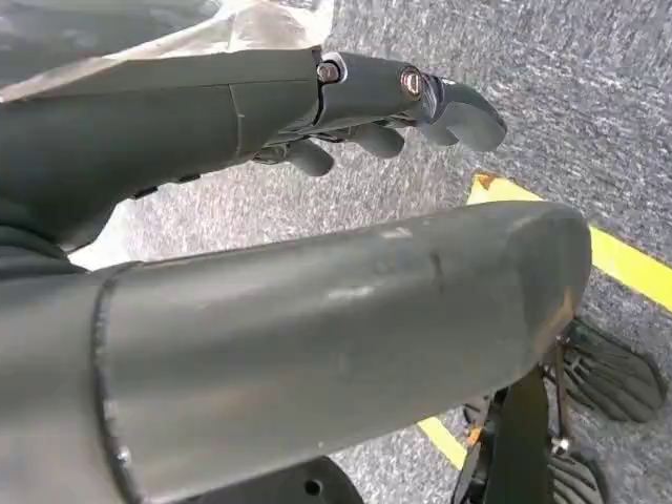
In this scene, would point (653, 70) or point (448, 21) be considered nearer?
point (653, 70)

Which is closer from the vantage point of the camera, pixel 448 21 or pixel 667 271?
pixel 667 271

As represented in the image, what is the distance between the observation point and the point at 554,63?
59.5cm

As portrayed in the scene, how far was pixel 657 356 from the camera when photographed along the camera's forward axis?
21.29 inches

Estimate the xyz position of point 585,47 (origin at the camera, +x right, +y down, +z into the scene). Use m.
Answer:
(0.322, -0.264, 0.563)

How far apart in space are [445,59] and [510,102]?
0.465ft

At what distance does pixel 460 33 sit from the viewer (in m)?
0.698

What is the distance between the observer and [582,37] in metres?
0.565

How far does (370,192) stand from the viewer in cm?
89.3

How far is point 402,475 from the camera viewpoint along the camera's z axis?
954 mm

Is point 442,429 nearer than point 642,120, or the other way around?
point 642,120

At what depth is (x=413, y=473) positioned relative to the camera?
3.043ft

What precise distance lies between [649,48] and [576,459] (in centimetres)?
55.6

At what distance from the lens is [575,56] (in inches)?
22.58

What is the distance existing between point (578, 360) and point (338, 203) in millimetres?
554

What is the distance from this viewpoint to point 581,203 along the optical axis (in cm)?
59.2

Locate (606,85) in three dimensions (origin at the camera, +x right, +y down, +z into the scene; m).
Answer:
(0.343, -0.211, 0.550)

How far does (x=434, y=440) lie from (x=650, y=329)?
469mm

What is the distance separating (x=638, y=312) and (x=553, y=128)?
268 millimetres

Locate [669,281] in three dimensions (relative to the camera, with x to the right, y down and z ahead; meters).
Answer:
(0.406, 0.037, 0.521)

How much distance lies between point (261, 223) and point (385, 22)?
59.5 centimetres
